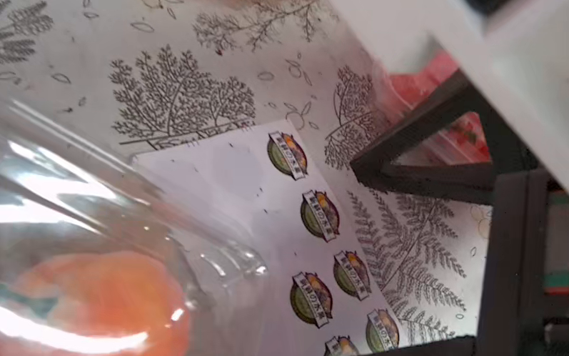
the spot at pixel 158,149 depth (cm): 20.6
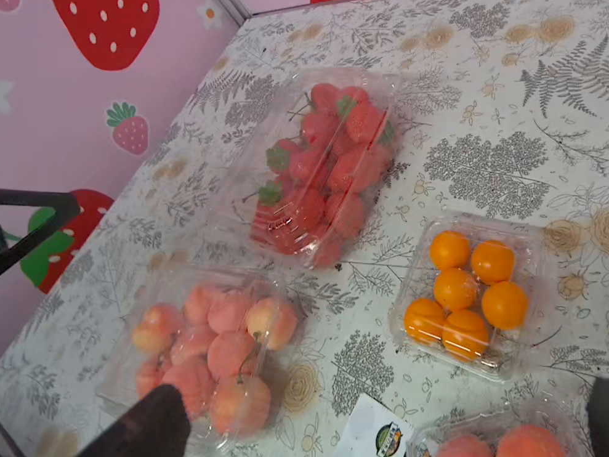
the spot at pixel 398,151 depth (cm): 44.7
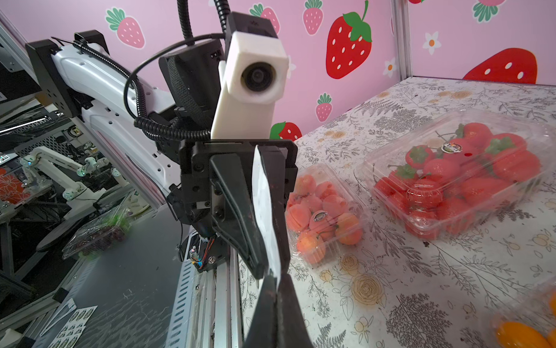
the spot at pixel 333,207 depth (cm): 32.4
